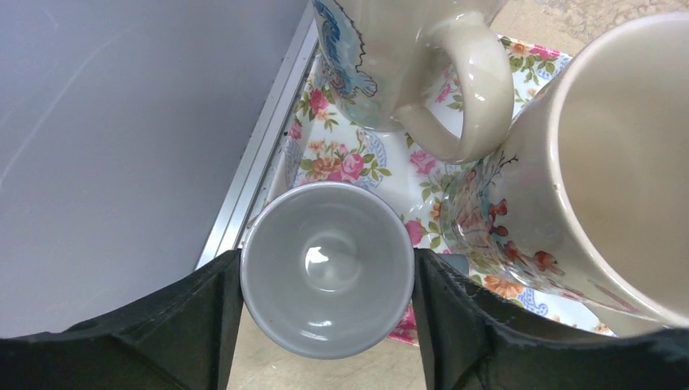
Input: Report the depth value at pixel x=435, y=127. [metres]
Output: 0.169 m.
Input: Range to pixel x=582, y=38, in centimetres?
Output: 26.0 cm.
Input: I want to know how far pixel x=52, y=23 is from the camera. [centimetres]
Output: 11.0 cm.
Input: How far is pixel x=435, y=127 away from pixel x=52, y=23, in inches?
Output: 5.9 in.
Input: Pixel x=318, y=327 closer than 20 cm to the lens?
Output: Yes.
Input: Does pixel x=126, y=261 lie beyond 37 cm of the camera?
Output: No.
